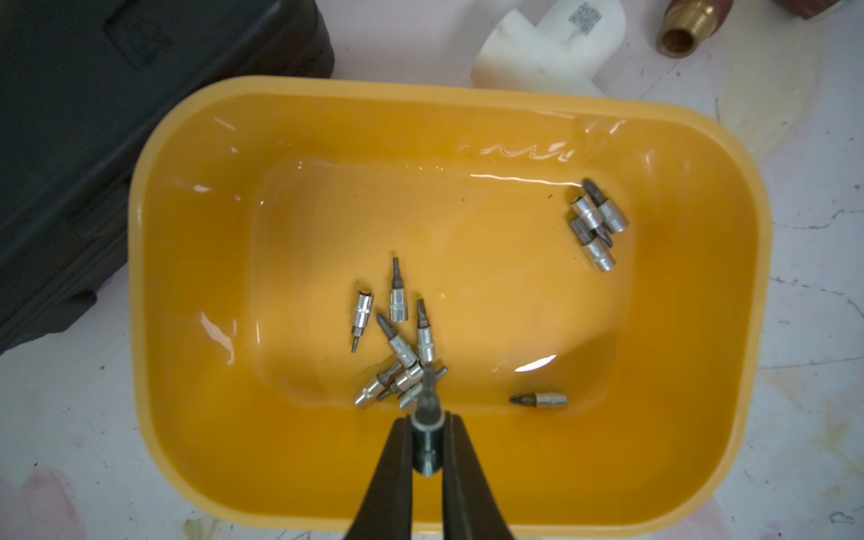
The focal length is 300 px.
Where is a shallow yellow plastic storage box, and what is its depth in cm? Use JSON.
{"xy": [467, 95], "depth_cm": 10.9}
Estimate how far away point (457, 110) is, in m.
0.115
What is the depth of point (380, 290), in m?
0.178
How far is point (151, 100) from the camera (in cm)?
11.0
